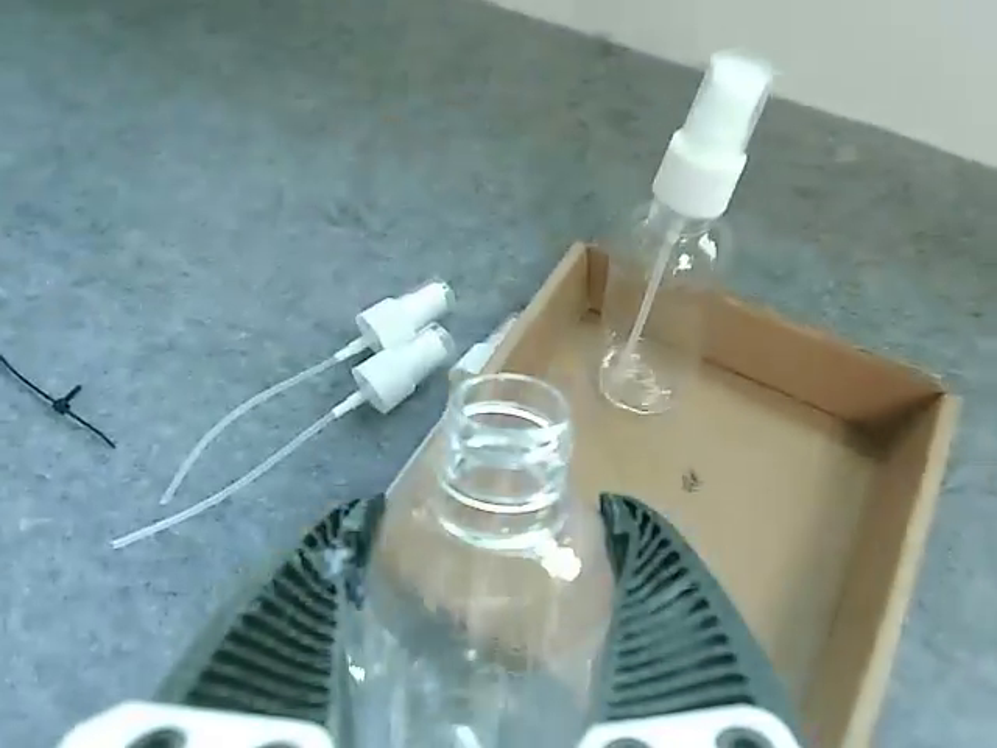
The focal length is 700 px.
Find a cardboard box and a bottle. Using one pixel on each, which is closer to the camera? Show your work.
Cardboard box: pixel (812, 440), depth ≈ 28.4 cm
Bottle: pixel (665, 256), depth ≈ 22.7 cm
Depths: 22.7 < 28.4
Closer to the camera: bottle
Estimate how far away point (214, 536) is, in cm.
26.9
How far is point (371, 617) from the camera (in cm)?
10.3
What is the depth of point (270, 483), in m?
0.280
